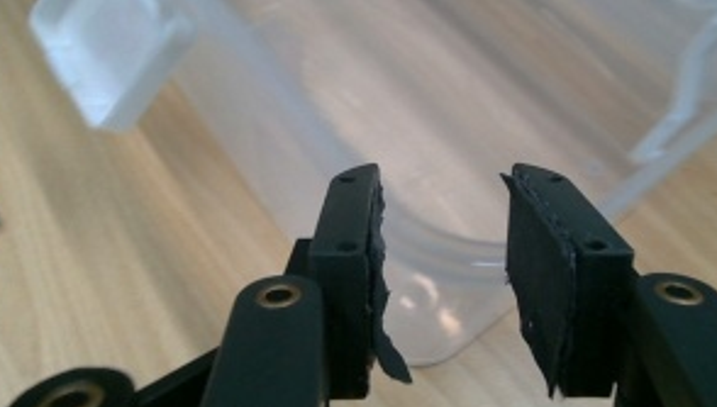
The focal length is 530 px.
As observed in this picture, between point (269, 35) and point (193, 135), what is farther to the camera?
point (269, 35)

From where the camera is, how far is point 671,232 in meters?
0.245

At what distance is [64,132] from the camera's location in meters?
0.248

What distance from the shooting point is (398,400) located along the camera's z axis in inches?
7.75

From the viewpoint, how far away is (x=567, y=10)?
327 mm

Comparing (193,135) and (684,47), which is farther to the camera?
(684,47)

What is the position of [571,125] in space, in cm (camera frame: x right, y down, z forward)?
(11.5, -4.2, 27.5)

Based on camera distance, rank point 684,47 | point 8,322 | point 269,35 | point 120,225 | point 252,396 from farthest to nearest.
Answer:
point 684,47 > point 269,35 > point 120,225 > point 8,322 > point 252,396

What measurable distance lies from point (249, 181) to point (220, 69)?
7.2 cm

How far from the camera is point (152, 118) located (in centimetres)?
25.6

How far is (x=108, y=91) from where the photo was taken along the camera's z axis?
0.180 meters

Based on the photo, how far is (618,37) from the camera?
0.317 meters

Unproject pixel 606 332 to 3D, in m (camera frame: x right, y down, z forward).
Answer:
(0.035, 0.018, 0.073)

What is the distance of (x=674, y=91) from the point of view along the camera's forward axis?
0.974ft

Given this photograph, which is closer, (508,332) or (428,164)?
(508,332)

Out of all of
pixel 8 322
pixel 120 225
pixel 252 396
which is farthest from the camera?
pixel 120 225

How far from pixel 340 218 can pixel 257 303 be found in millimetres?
21

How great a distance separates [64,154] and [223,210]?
76 millimetres

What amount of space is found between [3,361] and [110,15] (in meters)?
0.125

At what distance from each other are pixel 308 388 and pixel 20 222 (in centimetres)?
21.2

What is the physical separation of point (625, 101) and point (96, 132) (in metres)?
0.276

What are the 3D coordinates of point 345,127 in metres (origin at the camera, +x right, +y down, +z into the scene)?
(-0.006, -0.037, 0.261)

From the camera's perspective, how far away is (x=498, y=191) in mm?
250
